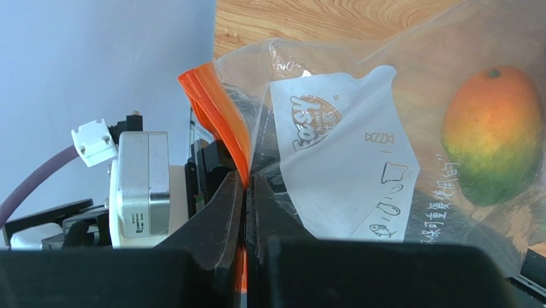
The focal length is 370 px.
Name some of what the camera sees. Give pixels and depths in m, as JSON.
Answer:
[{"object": "orange-red zip strip", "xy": [218, 116], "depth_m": 0.139}]

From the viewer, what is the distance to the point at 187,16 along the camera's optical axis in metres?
0.643

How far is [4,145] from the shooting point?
549 millimetres

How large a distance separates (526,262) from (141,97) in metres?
0.598

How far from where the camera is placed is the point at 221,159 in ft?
0.702

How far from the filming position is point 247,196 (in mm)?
116

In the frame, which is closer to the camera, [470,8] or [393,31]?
[470,8]

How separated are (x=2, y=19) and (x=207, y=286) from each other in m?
0.605

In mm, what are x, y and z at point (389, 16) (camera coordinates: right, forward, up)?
(119, 386, 142)

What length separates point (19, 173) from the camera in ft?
1.916

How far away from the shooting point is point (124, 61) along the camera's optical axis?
0.613 m

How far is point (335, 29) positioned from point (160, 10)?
331 mm

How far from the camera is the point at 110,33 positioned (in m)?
0.575

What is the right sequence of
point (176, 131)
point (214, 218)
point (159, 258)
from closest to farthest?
point (159, 258)
point (214, 218)
point (176, 131)

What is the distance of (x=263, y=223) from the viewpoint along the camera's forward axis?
9.1 centimetres

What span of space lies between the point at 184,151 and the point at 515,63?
2.042ft

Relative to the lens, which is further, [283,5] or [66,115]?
[66,115]

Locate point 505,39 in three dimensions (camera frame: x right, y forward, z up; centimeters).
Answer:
(18.5, 30.5, 9.2)
